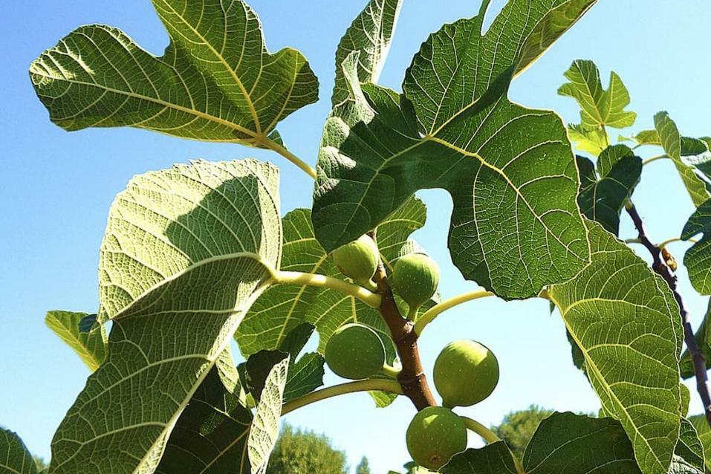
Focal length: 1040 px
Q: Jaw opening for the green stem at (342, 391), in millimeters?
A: It measures about 5 millimeters.
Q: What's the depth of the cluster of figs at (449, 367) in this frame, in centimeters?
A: The camera is 53.8 centimeters from the cluster of figs at (449, 367).
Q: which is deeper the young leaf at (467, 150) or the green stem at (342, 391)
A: The green stem is deeper.
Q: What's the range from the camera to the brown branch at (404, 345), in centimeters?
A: About 55.6 centimeters from the camera.
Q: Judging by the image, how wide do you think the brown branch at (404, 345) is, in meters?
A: That'd be about 0.011 meters.
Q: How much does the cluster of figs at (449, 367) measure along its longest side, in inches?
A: Around 4.8 inches long.
